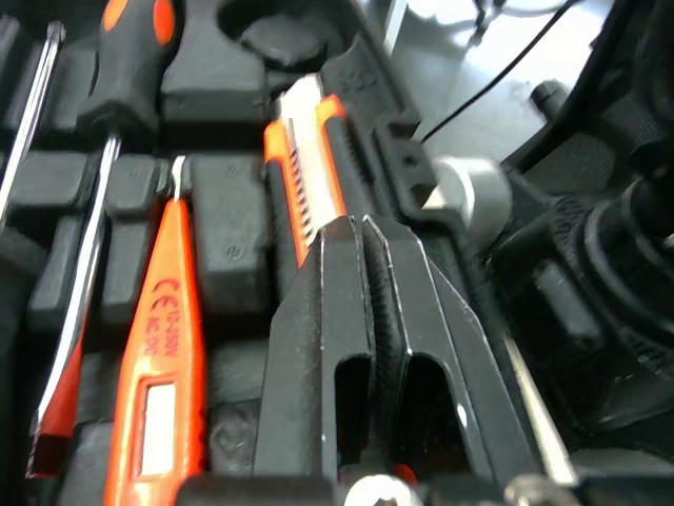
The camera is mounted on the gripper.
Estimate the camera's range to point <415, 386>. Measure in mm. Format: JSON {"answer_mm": 62}
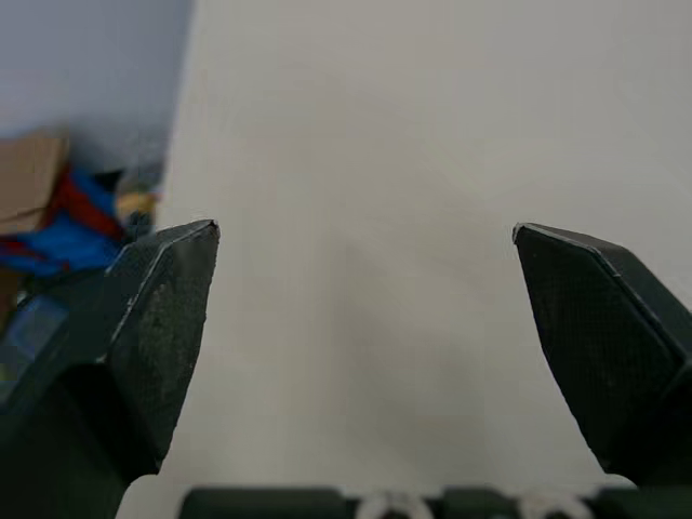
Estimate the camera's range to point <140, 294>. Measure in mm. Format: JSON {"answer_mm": 61}
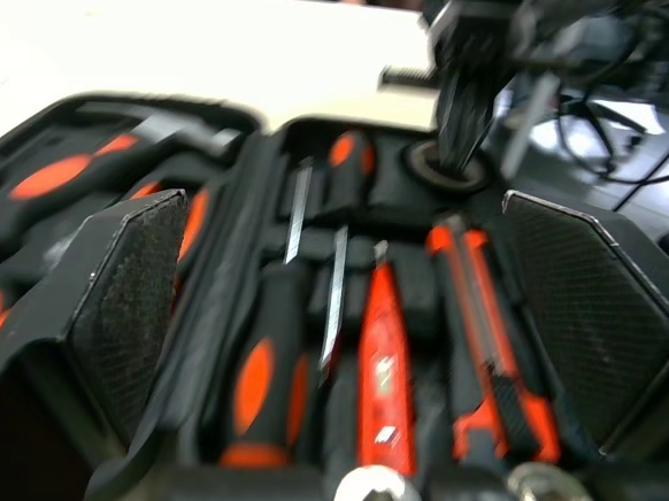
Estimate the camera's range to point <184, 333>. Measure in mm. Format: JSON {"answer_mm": 171}
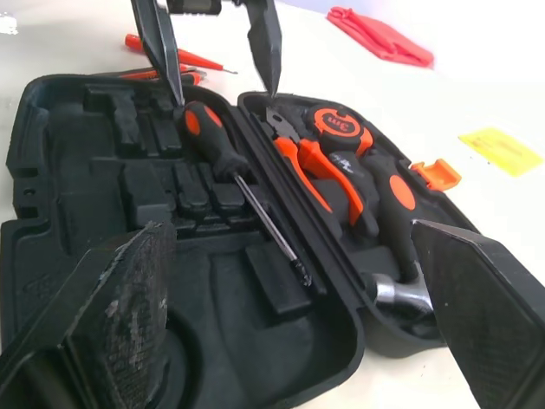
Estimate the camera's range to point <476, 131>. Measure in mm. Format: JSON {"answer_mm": 544}
